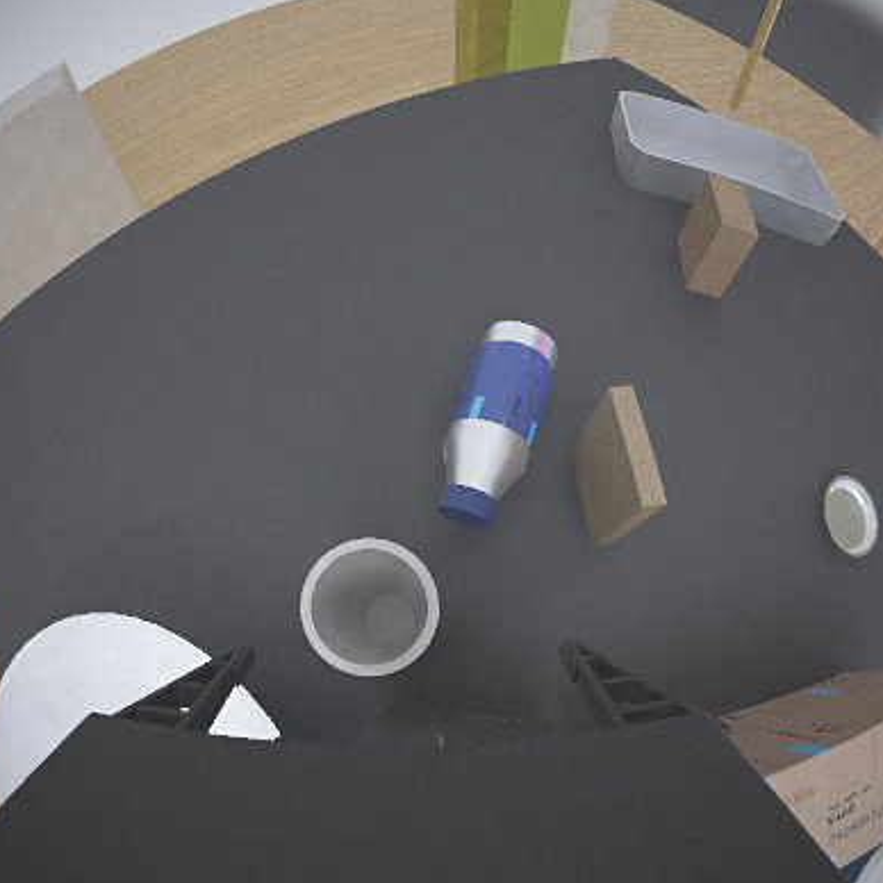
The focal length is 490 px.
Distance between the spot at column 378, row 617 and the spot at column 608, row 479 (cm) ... 15
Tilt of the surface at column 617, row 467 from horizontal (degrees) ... 90
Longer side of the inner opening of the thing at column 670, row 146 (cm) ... 25
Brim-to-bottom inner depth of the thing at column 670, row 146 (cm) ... 4
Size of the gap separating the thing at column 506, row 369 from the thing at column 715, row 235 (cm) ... 16
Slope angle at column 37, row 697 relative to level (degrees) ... 63
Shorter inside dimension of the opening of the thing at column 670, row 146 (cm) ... 14
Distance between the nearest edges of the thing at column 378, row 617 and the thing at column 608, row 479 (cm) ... 10
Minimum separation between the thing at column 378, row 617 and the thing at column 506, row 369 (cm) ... 4
